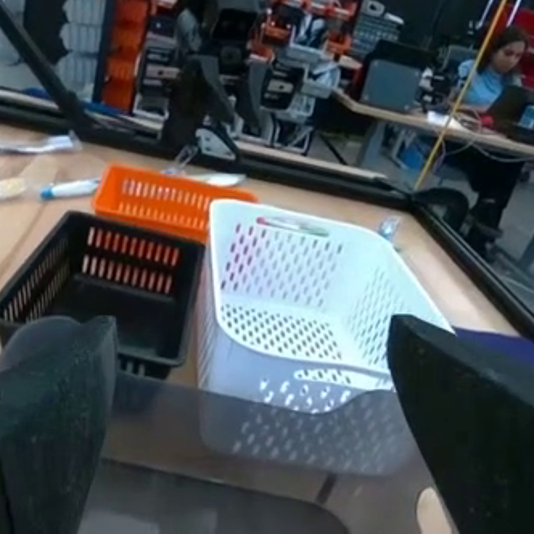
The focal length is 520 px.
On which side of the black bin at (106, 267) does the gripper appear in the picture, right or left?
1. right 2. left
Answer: 1
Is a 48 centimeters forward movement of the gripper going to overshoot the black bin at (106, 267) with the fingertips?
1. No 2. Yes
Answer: 2
